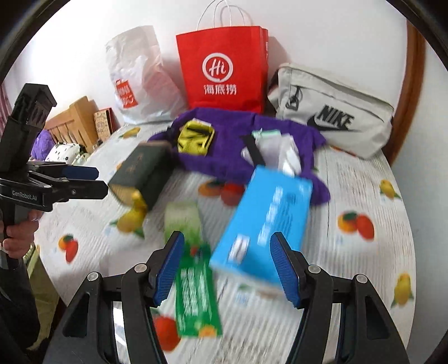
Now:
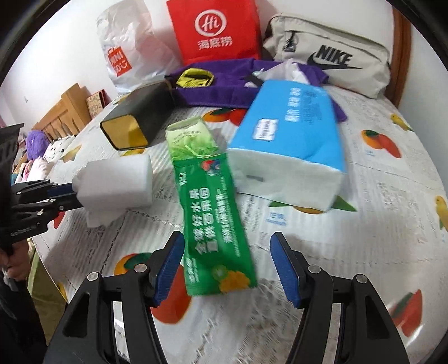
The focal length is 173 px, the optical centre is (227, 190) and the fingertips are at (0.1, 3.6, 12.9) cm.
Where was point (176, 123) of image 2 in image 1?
[174, 199]
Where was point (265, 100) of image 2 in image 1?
[248, 206]
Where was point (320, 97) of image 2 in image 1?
[300, 200]
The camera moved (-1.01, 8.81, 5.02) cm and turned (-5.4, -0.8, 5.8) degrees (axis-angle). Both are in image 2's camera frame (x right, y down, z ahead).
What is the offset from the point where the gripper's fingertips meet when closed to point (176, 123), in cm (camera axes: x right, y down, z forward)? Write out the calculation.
In image 1: (174, 199)
Lens distortion: too large to triangulate
Estimated depth: about 19.9 cm
Right of the camera: about -6.4 cm
Down from the camera: about -8.5 cm
Offset = (right, down, depth) - fingertips = (-6.4, -8.5, 19.9) - (0.1, 3.6, 12.9) = (-6.5, -12.1, 7.0) cm
Is that point where the fingertips would close? no
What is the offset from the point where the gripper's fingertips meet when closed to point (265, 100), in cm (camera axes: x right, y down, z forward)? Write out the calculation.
In image 1: (248, 206)
Lens distortion: too large to triangulate
Estimated depth: about 15.5 cm
Right of the camera: about 3.8 cm
Down from the camera: about -9.1 cm
Offset = (right, down, depth) - fingertips = (3.8, -9.1, 15.5) - (0.1, 3.6, 12.9) = (3.7, -12.7, 2.6) cm
Is that point where the fingertips would close? no
